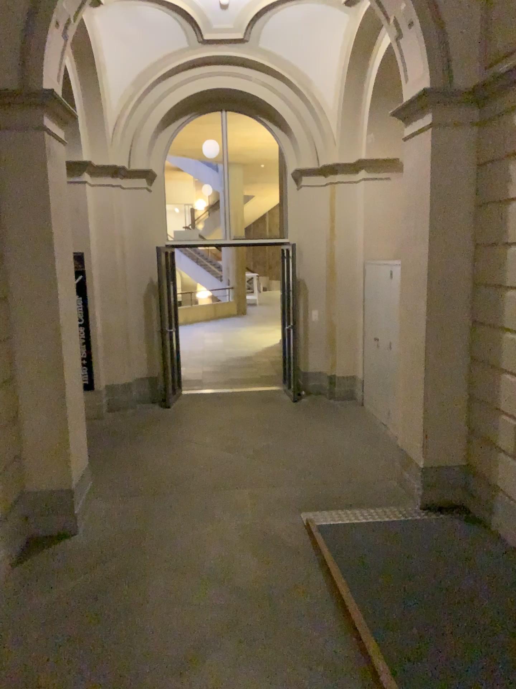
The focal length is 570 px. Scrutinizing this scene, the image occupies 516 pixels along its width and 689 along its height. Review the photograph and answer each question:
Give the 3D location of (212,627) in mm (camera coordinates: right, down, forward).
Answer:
(-245, 1590, 3146)

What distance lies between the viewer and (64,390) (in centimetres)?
414

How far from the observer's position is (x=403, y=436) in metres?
4.83

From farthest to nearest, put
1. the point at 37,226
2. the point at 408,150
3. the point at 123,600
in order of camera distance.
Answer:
the point at 408,150, the point at 37,226, the point at 123,600

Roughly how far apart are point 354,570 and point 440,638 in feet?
2.58

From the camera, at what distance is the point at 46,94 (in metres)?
3.88

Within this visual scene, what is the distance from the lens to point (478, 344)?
430 cm

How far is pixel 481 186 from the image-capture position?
4.08 metres

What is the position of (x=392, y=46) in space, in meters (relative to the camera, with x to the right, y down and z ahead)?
(1.05, -2.26, 4.46)

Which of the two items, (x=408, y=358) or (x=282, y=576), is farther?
(x=408, y=358)

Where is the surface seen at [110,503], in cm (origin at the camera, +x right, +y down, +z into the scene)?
(-120, 136, 468)

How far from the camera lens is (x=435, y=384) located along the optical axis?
14.4 feet

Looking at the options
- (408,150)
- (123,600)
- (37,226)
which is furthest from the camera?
(408,150)

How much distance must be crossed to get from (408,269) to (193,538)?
2.57 metres

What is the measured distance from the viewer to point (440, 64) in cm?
406

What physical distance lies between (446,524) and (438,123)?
2879mm

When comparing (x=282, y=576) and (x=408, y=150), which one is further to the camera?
(x=408, y=150)

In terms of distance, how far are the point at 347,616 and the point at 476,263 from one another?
2645mm

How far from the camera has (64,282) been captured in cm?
414

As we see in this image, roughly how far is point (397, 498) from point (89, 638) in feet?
8.50

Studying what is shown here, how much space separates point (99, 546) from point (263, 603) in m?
1.33

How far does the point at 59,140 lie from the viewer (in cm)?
405
